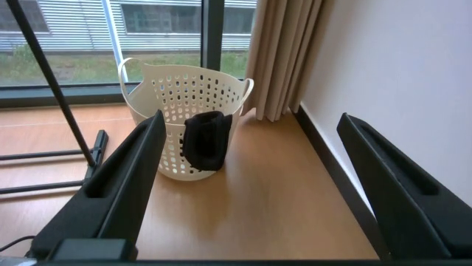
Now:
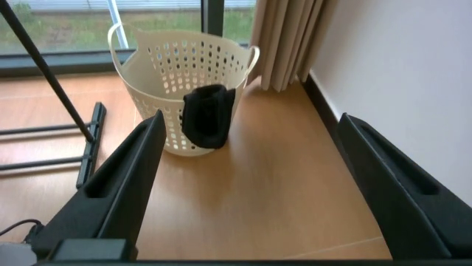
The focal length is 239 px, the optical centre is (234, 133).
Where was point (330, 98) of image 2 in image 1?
[320, 127]
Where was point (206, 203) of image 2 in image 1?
[203, 227]
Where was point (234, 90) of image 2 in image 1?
[231, 116]
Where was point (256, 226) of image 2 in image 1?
[252, 250]
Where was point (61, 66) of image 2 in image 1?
[68, 96]
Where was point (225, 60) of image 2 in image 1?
[222, 92]
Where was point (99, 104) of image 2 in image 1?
[102, 132]
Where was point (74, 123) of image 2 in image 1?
[77, 149]
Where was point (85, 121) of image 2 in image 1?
[89, 147]
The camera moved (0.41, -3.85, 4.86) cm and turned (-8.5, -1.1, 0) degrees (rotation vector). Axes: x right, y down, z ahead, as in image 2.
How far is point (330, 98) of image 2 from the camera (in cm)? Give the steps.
Match in image 1: (320, 127)
Lens distortion: small
Corrected for the turn = (320, 127) rotated by (8.5, 1.1, 0) degrees = (327, 91)
Shift in y = 91 - 98 = -7 px, too small to triangulate
Depth by eye ~ 107.2 cm
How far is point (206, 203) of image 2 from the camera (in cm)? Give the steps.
Match in image 1: (203, 227)
Lens distortion: small
Corrected for the turn = (203, 227) rotated by (8.5, 1.1, 0) degrees = (209, 188)
Shift in y = 188 - 203 = -15 px
Pixels from centre = 188 - 133 = 55 px
Depth = (focal length * move down - pixels from centre * move ahead) / shift = (239 * (-3.85) - 55 * 4.86) / (-15) = (-920.15 - 267.3) / (-15) = -1187.45 / (-15) = 79.2 cm
